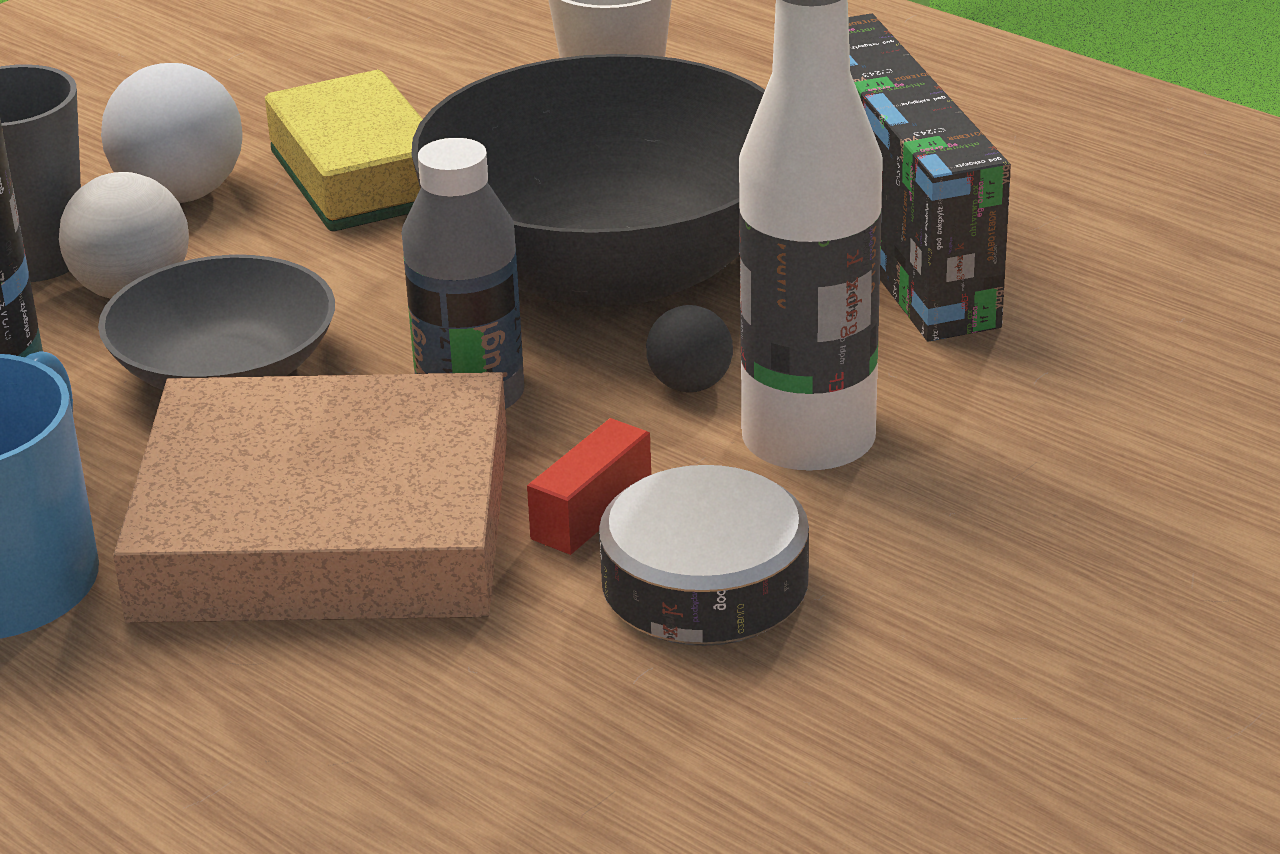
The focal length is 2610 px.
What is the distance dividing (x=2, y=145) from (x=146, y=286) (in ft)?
0.427

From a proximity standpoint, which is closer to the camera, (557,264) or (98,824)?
(98,824)

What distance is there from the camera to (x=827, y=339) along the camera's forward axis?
111.0 centimetres

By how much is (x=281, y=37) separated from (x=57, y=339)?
1.120 ft

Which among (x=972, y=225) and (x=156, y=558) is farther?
(x=972, y=225)

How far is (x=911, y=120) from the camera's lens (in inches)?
48.38

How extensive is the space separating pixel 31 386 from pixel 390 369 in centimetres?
19.5

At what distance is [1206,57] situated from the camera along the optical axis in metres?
2.940

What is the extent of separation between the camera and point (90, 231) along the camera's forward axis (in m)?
1.247

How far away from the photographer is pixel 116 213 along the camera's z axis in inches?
49.07

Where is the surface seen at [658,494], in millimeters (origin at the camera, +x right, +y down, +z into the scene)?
(8, 28, 1074)

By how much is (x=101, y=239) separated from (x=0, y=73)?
0.387ft

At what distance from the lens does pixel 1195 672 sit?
1.023m

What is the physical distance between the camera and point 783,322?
110.7cm

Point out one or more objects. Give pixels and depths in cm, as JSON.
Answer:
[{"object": "bottle", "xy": [462, 269], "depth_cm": 114.6}]

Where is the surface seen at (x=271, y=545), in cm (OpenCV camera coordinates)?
(-14.8, 4.8, 105.1)

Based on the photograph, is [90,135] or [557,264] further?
[90,135]

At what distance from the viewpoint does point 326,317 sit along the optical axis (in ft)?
3.965
